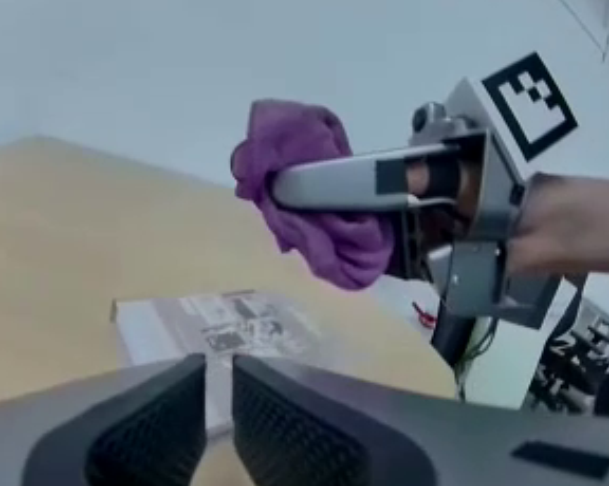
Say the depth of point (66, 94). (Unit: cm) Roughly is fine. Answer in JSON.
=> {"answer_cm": 77}
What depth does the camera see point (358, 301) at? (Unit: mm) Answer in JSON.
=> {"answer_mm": 664}
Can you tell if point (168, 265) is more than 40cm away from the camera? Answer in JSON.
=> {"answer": true}
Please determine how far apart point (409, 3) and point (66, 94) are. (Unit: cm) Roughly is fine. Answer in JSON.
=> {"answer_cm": 123}
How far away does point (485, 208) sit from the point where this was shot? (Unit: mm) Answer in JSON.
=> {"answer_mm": 167}
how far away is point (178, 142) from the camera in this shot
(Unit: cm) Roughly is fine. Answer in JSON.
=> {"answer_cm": 96}
